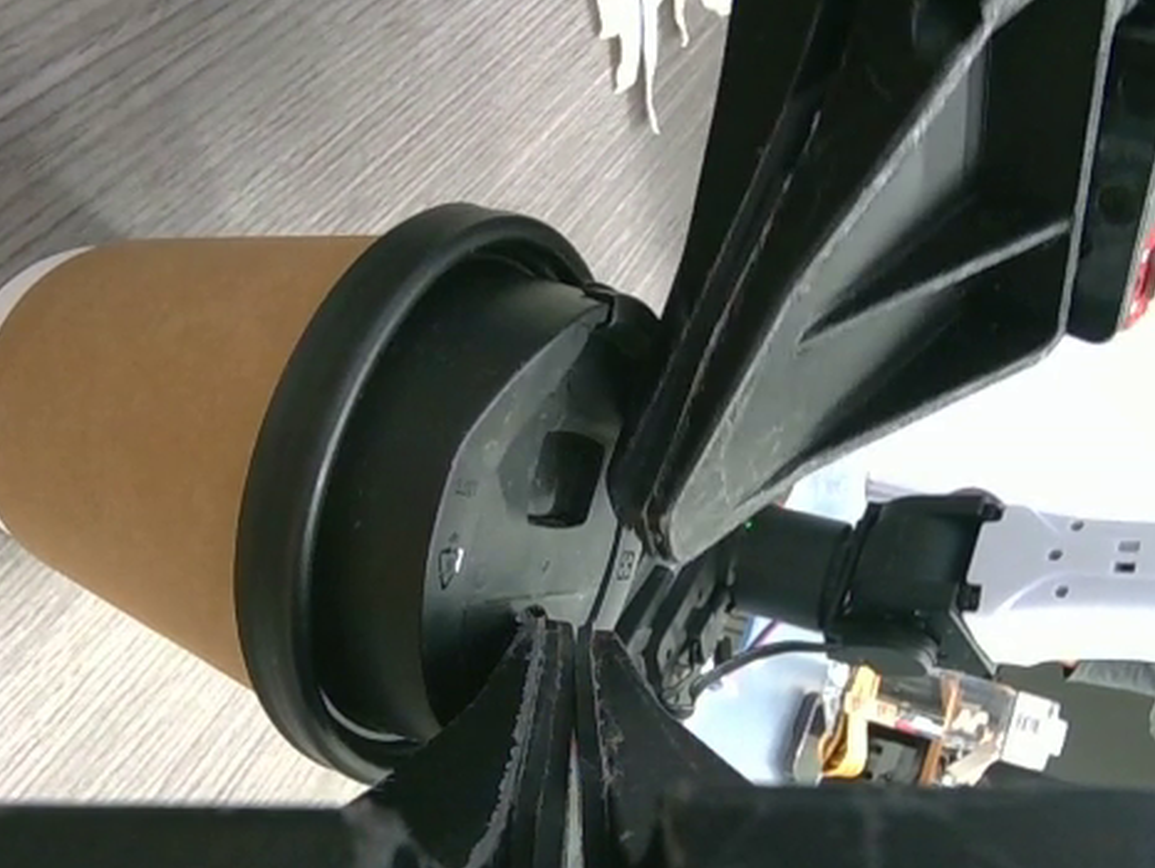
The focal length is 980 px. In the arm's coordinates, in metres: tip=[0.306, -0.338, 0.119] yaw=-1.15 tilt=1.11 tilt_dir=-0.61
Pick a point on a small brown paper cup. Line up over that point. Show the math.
Small brown paper cup: pixel (120, 373)
Where the gripper would land: (110, 504)
Error right in the image ≈ -0.027 m
Error up in the image ≈ 0.040 m
Image right, in the arm's axes = (cos(yaw), sin(yaw)) = (cos(-1.15), sin(-1.15)) = (0.408, -0.913)
Image up, in the arm's axes = (-sin(yaw), cos(yaw)) = (0.913, 0.408)
Move = error right · image right + error up · image up = -0.027 · (0.408, -0.913) + 0.040 · (0.913, 0.408) = (0.026, 0.041) m
Target = tip + move = (0.306, -0.338) + (0.026, 0.041) = (0.332, -0.297) m
Length of the move = √(0.026² + 0.041²) = 0.049 m
Lined up already (within 0.02 m)? 0.049 ≥ 0.02, so no
